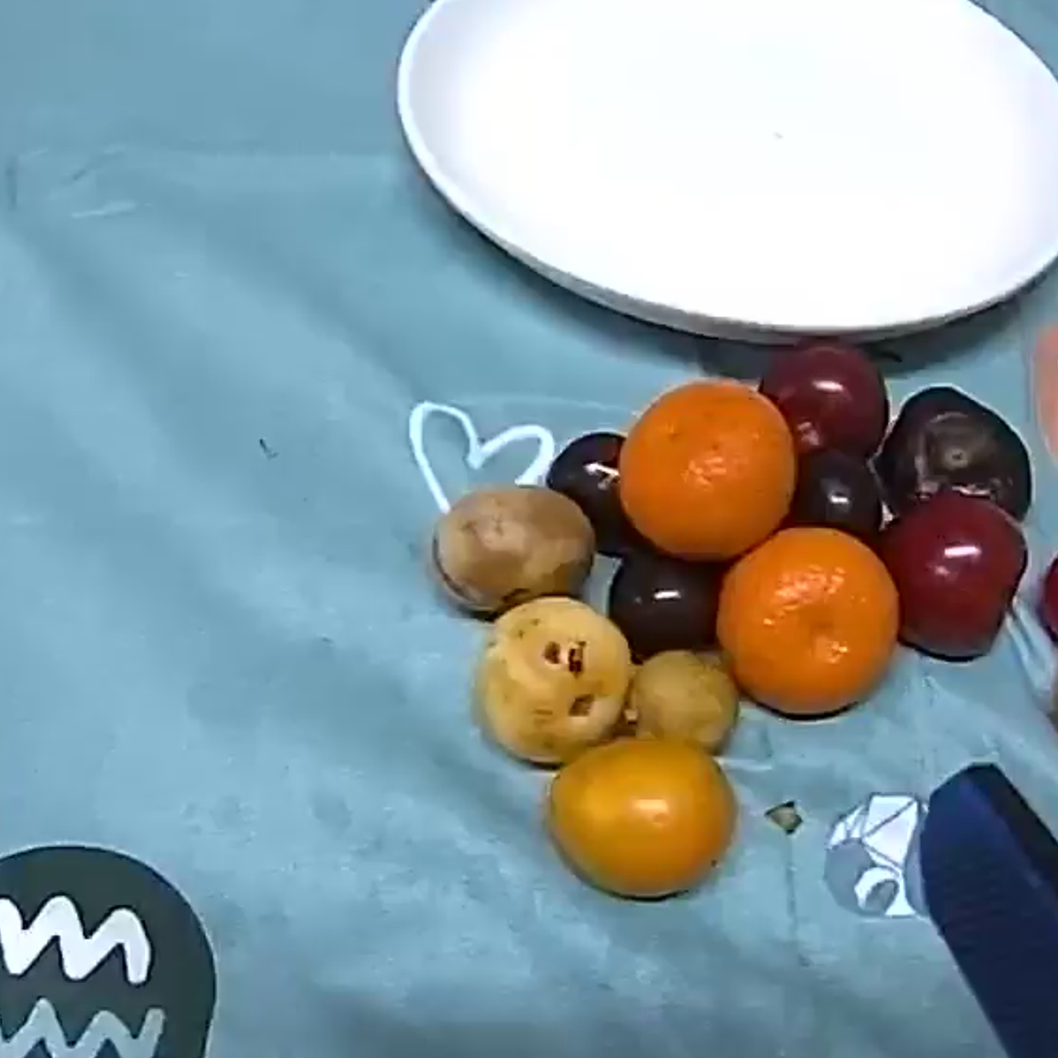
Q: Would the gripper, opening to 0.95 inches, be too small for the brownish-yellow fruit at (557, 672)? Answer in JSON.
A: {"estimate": true}
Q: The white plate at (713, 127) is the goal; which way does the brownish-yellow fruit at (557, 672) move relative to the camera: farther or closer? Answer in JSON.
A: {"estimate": "farther"}
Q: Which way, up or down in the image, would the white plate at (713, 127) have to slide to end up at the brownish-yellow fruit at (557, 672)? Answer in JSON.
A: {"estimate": "down"}
